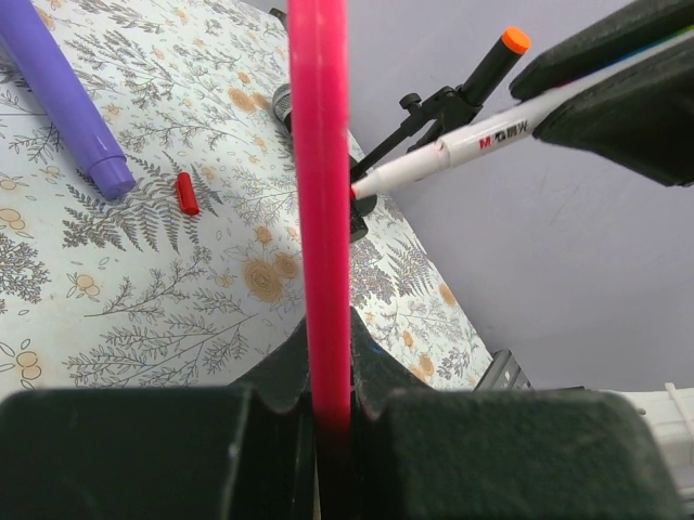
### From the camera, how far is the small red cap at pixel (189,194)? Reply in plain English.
The small red cap at pixel (189,194) sits about 37.0 cm away.

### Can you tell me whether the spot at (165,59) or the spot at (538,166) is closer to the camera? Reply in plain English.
the spot at (165,59)

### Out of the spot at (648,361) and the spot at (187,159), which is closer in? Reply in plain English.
The spot at (187,159) is nearer the lens.

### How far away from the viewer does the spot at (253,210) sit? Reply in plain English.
It's about 43.7 cm away.

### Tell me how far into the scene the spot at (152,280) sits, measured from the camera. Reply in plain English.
Depth: 31.3 cm.

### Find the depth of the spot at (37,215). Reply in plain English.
It's about 27.6 cm away.

